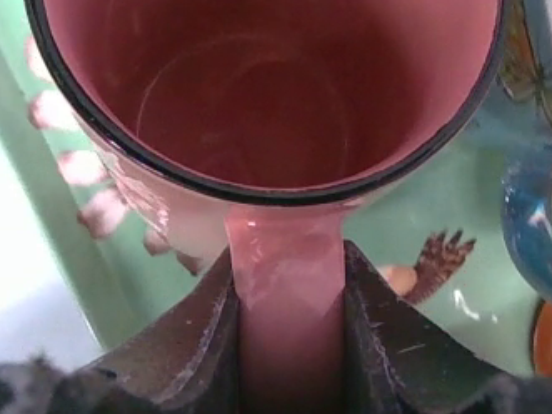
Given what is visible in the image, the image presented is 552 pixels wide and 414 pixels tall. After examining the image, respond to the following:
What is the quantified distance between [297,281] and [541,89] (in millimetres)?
75

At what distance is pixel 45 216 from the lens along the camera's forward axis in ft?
0.766

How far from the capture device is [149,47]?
0.170 metres

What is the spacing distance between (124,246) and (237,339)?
0.161 meters

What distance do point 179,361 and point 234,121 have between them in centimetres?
11.0

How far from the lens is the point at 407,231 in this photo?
0.815ft

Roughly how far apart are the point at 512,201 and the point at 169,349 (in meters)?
0.170

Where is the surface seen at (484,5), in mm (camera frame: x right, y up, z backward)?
(38, 36, -115)

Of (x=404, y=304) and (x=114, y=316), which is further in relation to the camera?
(x=114, y=316)

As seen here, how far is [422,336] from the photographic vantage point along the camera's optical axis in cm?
8.8

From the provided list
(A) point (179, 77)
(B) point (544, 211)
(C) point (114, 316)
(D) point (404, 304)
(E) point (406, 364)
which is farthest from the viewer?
(C) point (114, 316)

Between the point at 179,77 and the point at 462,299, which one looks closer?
the point at 179,77

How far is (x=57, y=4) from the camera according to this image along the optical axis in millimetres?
112

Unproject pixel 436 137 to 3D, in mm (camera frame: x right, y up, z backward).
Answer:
(26, 11, -105)

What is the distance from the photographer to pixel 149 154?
103 millimetres

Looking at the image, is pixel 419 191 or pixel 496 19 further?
pixel 419 191

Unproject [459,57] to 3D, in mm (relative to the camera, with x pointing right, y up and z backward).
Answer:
(35, 29, -123)

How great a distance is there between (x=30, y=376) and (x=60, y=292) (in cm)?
22.3

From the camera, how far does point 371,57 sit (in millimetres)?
165

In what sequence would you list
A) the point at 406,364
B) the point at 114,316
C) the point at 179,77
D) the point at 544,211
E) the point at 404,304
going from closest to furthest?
the point at 406,364 → the point at 404,304 → the point at 179,77 → the point at 544,211 → the point at 114,316

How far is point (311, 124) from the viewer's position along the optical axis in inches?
7.21

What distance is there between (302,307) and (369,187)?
0.87 inches

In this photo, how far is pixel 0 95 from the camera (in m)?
0.230
